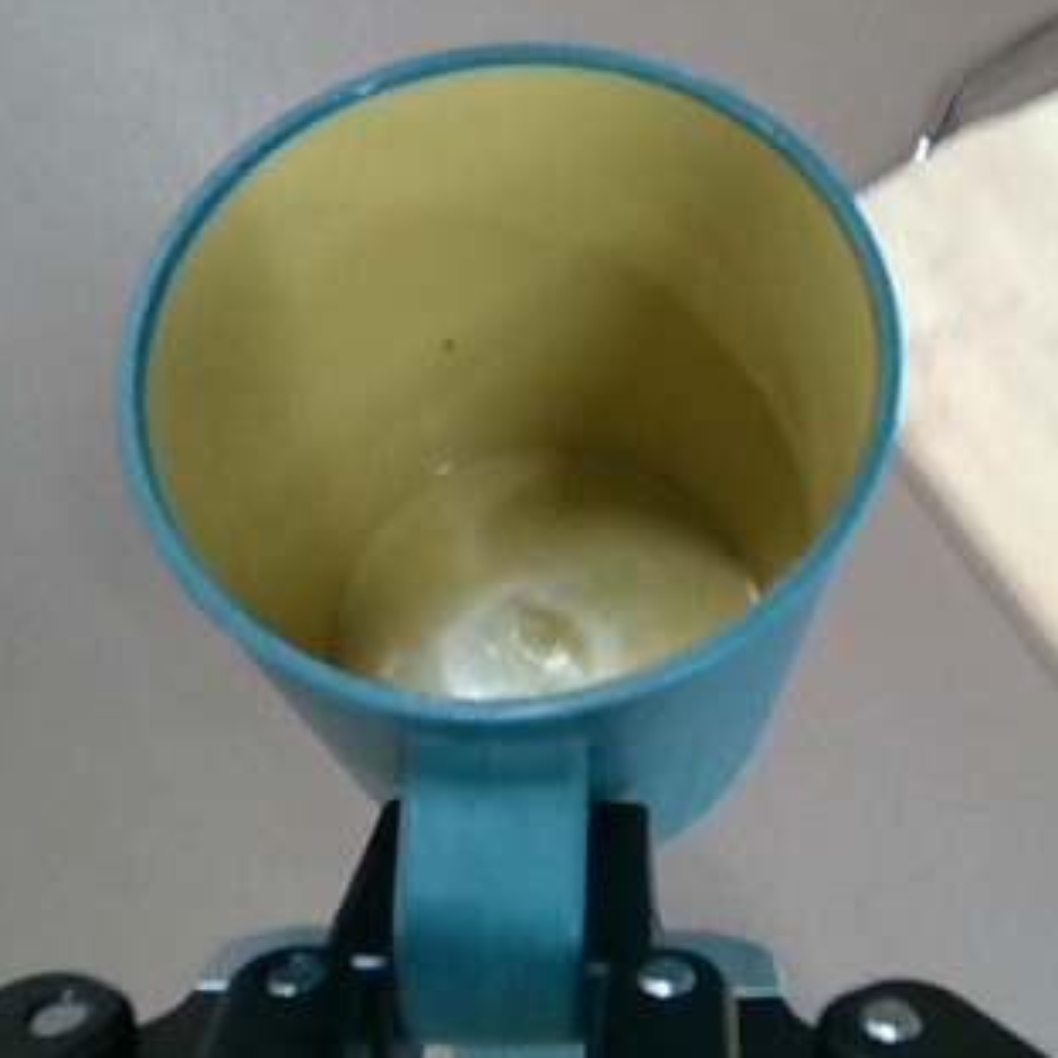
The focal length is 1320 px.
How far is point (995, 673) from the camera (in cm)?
37.9
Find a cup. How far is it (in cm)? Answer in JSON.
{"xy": [510, 371], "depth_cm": 18.8}
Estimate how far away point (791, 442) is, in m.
0.17
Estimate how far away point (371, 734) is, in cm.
12.2
